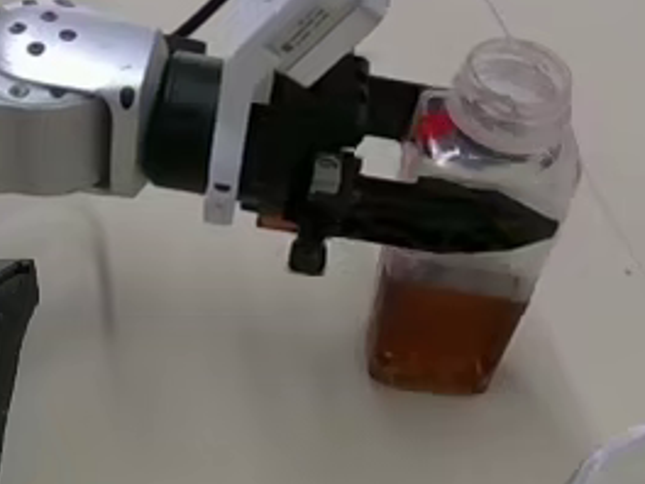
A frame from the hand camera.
(1) Tell me the distance from the viewpoint to the point at column 502, row 147.
Solution: 318mm
(2) How much distance separates the camera from the point at column 416, row 121?
Solution: 337mm
(3) Find the real distance, not the image one, between the point at column 72, row 304 and the reddish-brown drink @ column 445, row 326.
Solution: 161mm
(4) Can you tell how far the reddish-brown drink @ column 445, row 326 is from the camera?
Solution: 374mm
(5) Which would the camera see as farther away: the point at column 619, row 187 or the point at column 377, row 360?
Solution: the point at column 619, row 187
(6) the depth at the point at column 123, row 448?
Solution: 369mm
(7) How far from the point at column 619, row 187 is the point at column 416, row 121?
Solution: 227mm
